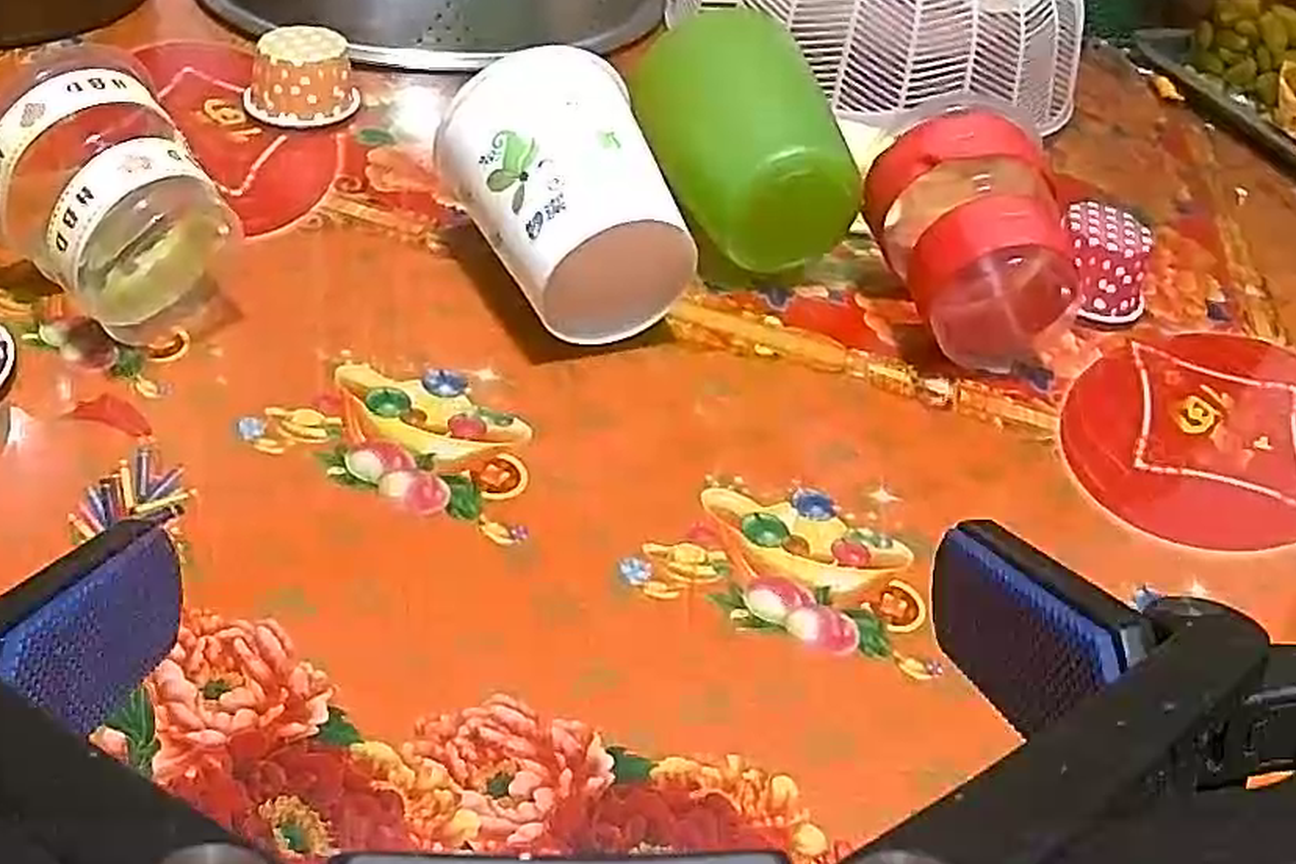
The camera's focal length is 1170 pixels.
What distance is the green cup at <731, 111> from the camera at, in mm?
378 millimeters

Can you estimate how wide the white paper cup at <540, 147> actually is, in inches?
2.1 inches

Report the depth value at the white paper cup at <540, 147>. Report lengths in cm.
33.8 centimeters

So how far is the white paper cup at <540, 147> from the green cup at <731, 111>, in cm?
7.5 centimeters

